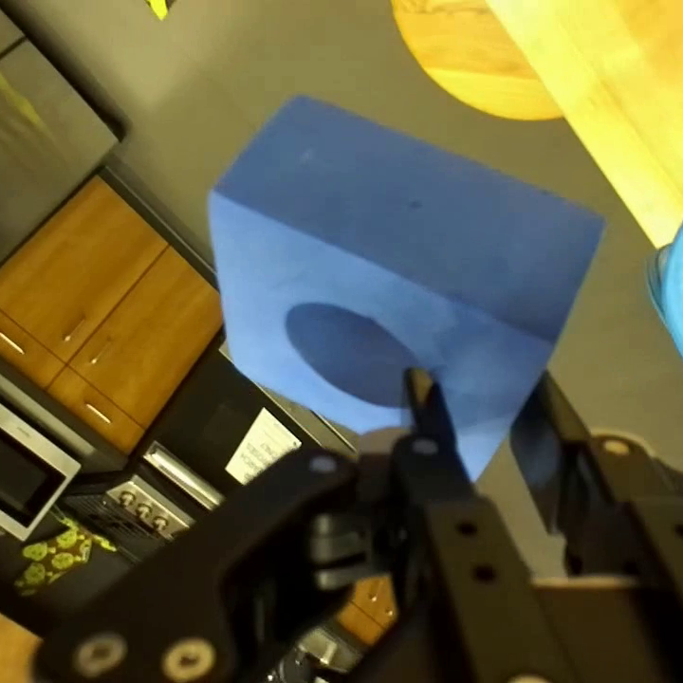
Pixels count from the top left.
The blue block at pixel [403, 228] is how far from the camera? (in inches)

Close to 5.8 inches.

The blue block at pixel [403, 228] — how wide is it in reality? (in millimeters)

About 80 millimeters, judging by the image.

